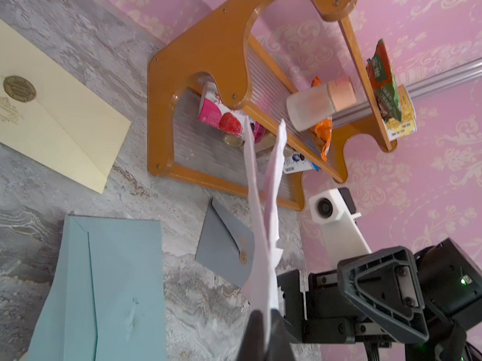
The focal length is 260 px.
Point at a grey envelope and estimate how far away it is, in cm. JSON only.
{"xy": [224, 250], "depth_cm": 45.8}
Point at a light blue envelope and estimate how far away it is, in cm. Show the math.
Pixel: (112, 307)
Edges: (40, 313), (165, 313)
Apparent size = 165 − 40 = 125 px
True size ≈ 12.9 cm
Distance = focal length × true size / apparent size = 260 × 12.9 / 125 = 26.8 cm
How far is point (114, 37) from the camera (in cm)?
37.7
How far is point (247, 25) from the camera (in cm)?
32.5
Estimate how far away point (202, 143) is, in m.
0.473
